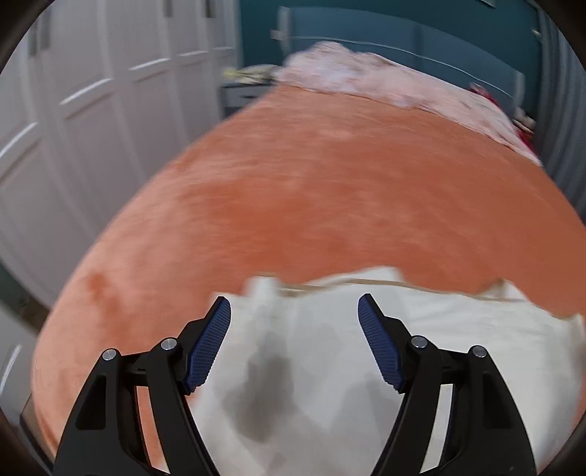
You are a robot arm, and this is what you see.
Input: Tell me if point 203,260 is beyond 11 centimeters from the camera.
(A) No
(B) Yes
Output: (B) Yes
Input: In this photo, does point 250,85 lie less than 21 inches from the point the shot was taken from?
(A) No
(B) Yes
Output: (A) No
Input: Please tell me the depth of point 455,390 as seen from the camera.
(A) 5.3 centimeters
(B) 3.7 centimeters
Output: (A) 5.3 centimeters
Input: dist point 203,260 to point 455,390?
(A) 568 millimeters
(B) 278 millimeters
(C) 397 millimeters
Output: (B) 278 millimeters
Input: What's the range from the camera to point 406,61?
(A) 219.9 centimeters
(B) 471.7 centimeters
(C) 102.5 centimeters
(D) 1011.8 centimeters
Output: (C) 102.5 centimeters
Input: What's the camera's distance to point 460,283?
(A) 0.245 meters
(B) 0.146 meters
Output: (A) 0.245 meters
